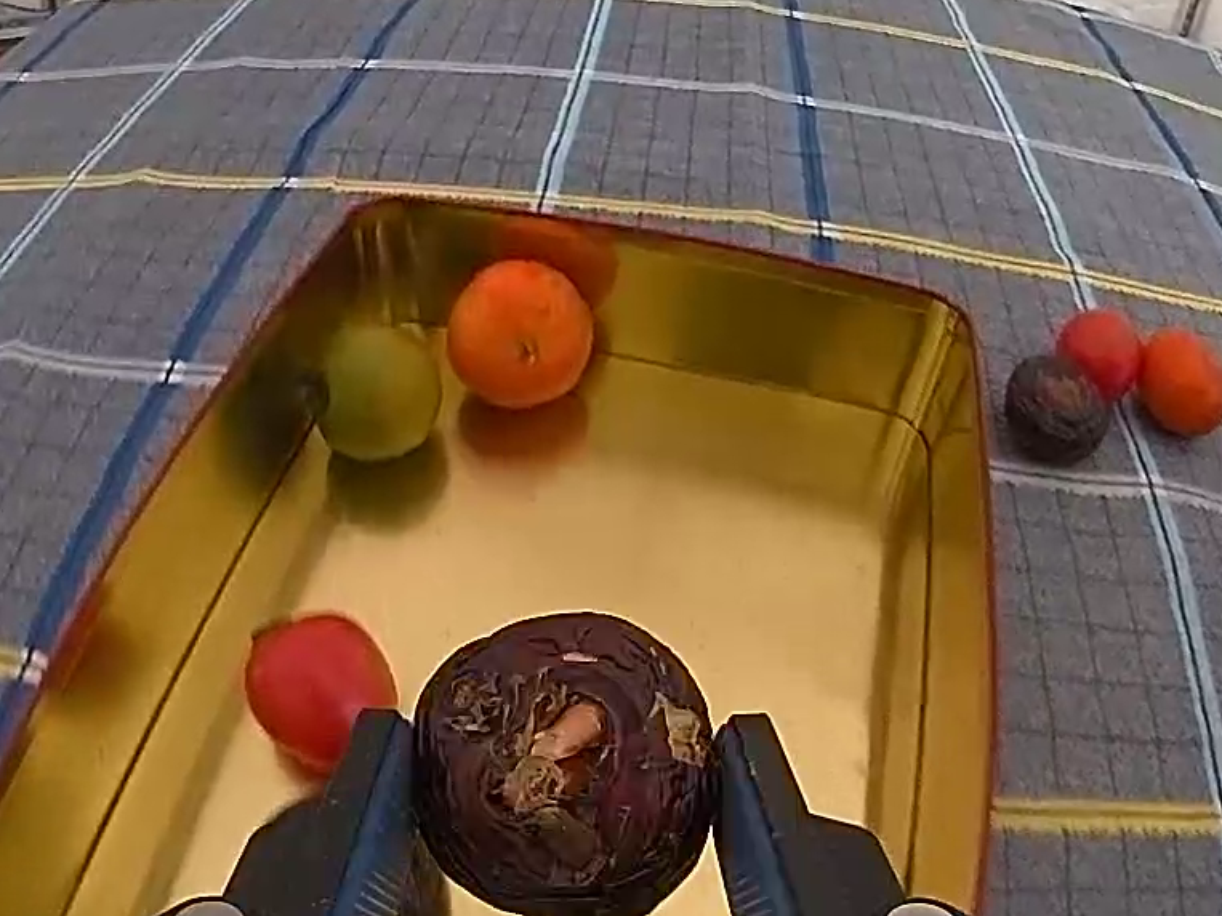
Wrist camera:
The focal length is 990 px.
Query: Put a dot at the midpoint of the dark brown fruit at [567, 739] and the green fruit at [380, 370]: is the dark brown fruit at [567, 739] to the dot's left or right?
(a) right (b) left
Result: a
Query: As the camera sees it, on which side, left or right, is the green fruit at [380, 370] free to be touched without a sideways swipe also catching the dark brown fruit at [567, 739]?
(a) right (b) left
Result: b
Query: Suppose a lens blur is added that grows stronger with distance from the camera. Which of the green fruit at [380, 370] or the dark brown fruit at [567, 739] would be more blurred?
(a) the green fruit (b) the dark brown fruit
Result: a
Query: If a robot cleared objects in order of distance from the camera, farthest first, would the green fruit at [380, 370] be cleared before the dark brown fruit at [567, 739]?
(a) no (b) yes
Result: b
